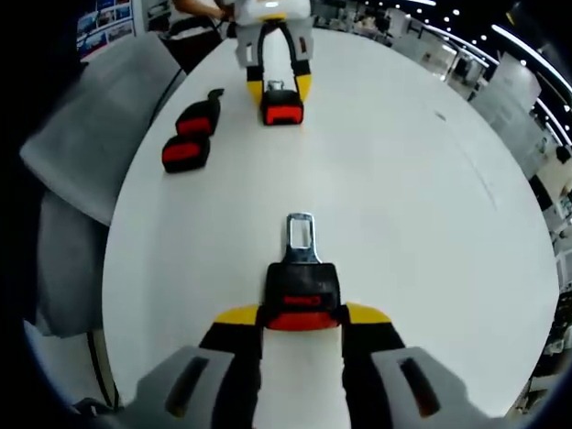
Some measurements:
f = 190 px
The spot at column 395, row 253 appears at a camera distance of 15.5 cm.
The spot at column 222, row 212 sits 17.2 cm from the camera.
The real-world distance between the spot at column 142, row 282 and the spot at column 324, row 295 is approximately 16.1 cm.
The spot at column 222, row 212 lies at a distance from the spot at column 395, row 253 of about 16.4 cm.
